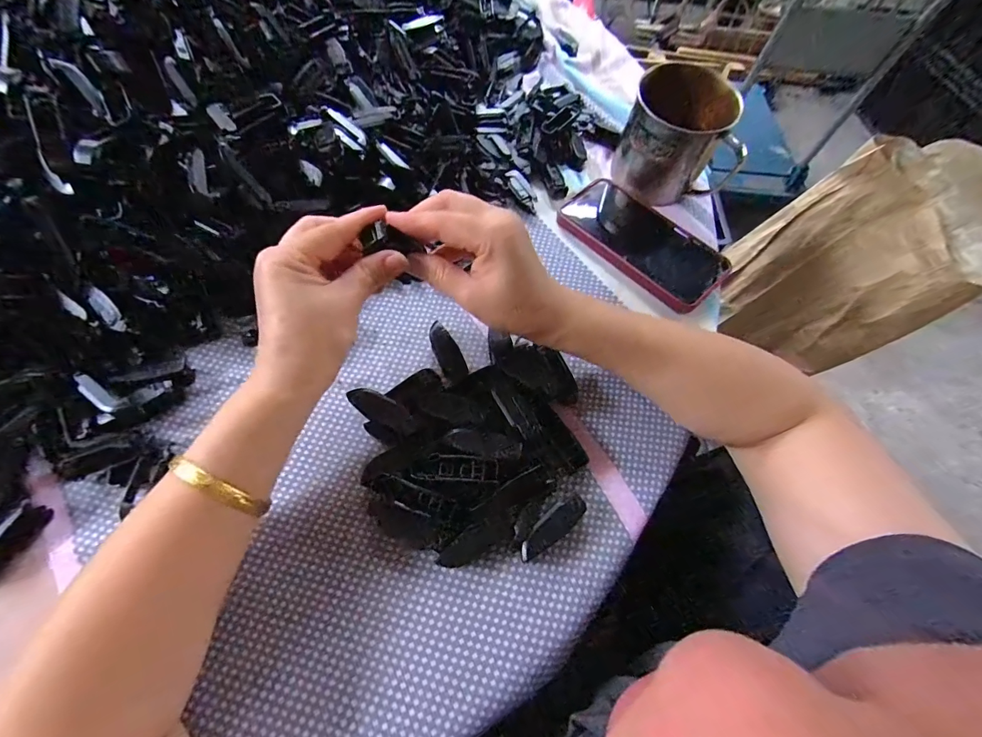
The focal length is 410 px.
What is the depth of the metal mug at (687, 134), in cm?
39.6
